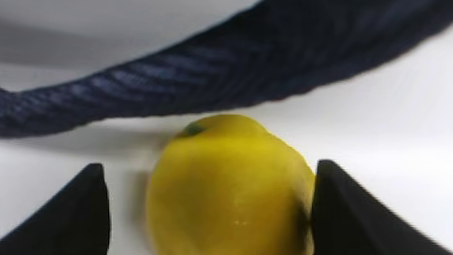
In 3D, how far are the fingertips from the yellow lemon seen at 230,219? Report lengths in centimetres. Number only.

1.0

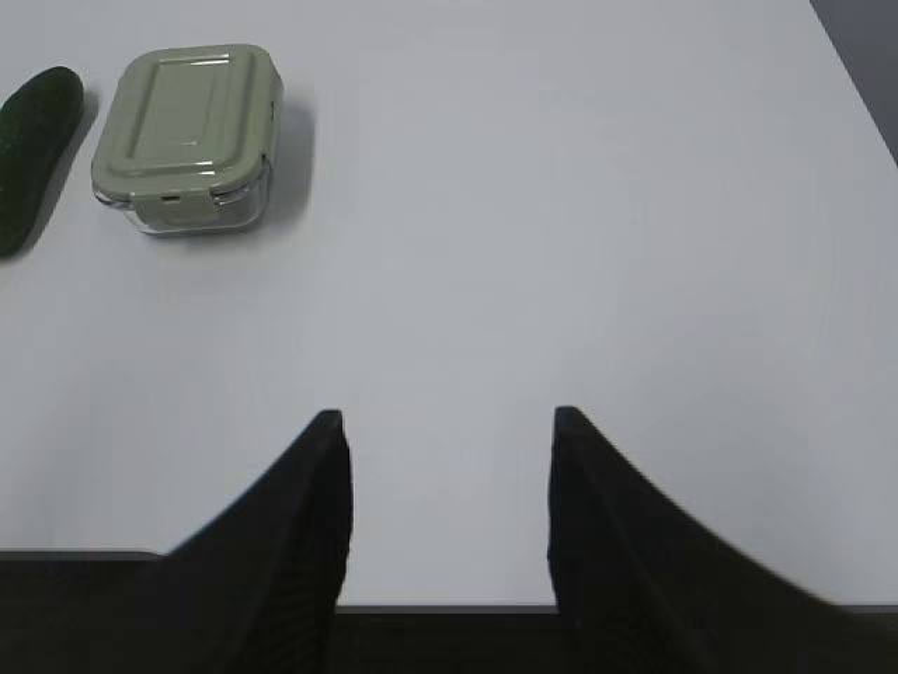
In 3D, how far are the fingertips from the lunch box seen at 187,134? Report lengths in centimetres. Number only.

36.1

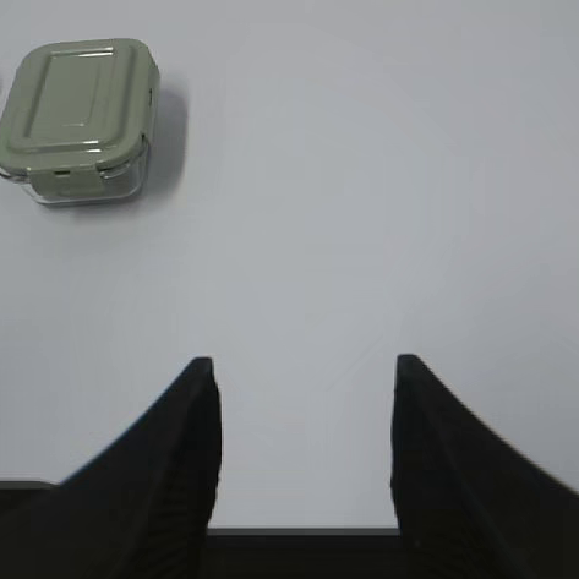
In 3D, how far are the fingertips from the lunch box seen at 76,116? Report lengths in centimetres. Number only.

36.0

